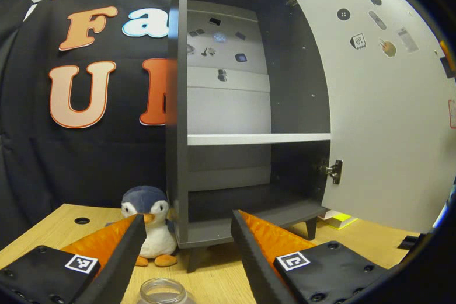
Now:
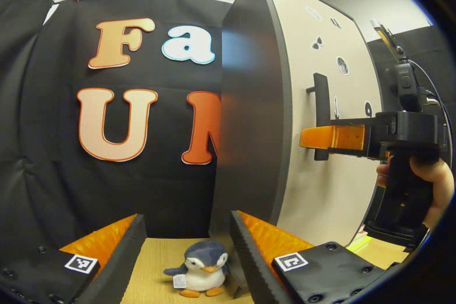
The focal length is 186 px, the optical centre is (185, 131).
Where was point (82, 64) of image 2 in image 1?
[54, 48]
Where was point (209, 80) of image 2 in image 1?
[164, 49]
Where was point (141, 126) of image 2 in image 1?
[101, 93]
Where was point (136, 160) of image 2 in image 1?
[98, 125]
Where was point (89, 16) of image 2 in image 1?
[62, 10]
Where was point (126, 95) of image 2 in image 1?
[89, 68]
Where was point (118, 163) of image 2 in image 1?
[82, 129]
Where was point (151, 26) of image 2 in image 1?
[114, 12]
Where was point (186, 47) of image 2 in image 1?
[144, 25]
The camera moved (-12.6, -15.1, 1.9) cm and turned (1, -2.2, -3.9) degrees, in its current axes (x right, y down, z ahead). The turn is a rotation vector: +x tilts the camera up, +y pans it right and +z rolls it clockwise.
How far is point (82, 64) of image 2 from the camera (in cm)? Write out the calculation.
Match in image 1: (54, 48)
Lens distortion: too large to triangulate
Depth by eye ~ 63.3 cm
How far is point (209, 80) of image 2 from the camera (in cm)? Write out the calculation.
Match in image 1: (164, 49)
Lens distortion: too large to triangulate
Depth by eye ~ 68.4 cm
